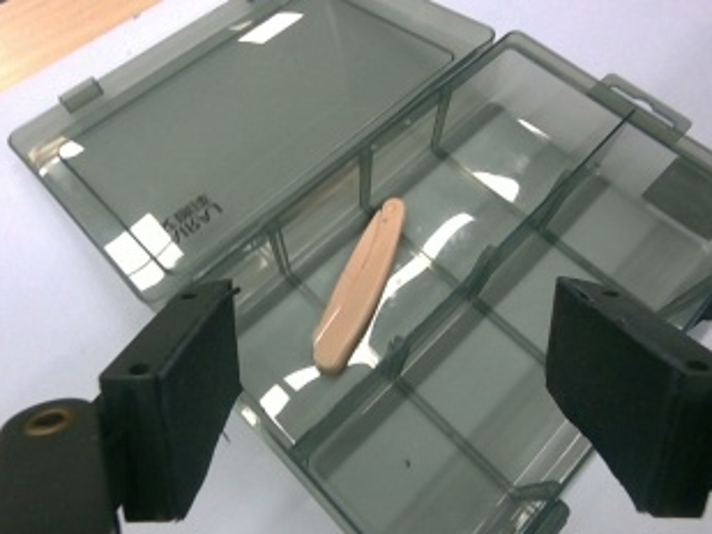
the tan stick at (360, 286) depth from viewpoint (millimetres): 204
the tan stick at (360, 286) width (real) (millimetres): 18
